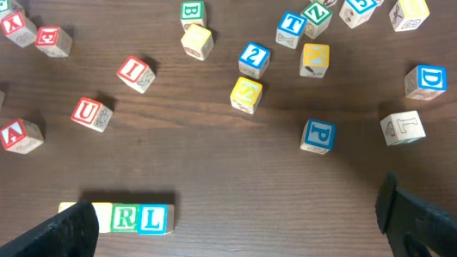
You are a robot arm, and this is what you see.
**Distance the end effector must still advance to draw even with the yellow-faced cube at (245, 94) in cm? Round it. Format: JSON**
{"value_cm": 24}

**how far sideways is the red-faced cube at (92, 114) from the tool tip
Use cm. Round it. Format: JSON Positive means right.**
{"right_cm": -17}

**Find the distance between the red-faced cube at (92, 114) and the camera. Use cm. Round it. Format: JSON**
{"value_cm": 33}

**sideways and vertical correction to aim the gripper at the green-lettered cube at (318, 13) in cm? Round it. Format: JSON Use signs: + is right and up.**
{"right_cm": 11, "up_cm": 5}

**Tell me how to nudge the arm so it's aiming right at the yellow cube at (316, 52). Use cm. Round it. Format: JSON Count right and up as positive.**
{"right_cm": 10, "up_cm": 0}

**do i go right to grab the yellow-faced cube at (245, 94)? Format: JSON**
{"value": true}

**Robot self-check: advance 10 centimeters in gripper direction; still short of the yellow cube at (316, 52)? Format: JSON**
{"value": true}

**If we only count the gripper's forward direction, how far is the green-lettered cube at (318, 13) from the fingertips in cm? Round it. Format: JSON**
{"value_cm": 31}

